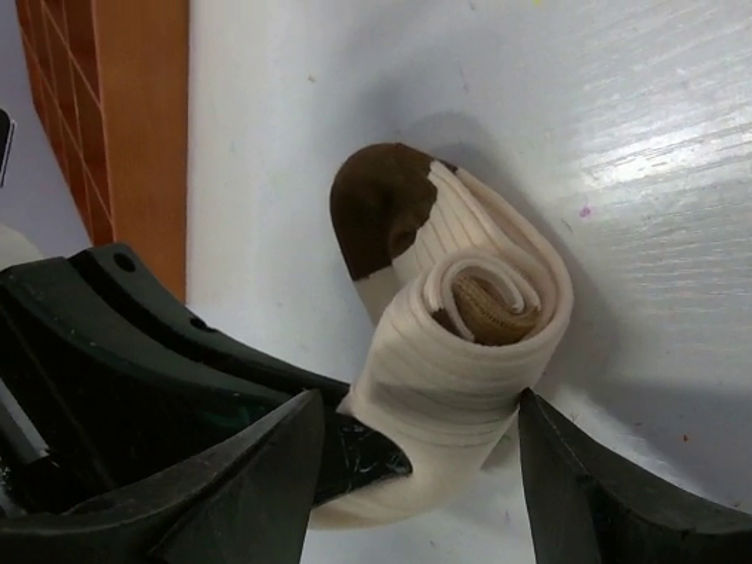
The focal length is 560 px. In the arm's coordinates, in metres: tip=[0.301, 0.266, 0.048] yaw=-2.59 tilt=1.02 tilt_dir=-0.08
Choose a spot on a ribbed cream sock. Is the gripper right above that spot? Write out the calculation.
Ribbed cream sock: pixel (463, 288)
Spot straight below the gripper: (436, 402)
Gap right in the picture ≈ 0.004 m
Gap up in the picture ≈ 0.032 m
Picture right, in the arm's axes = (cos(yaw), sin(yaw)) = (cos(-2.59), sin(-2.59)) = (-0.852, -0.524)
Picture up, in the arm's axes = (-sin(yaw), cos(yaw)) = (0.524, -0.852)
Move = gap right · picture right + gap up · picture up = 0.004 · (-0.852, -0.524) + 0.032 · (0.524, -0.852) = (0.013, -0.029) m
Target = tip + move = (0.301, 0.266) + (0.013, -0.029) = (0.314, 0.237) m
Distance to move = √(0.013² + (-0.029)²) = 0.032 m
Lined up (within 0.02 m)? 0.032 ≥ 0.02, so no
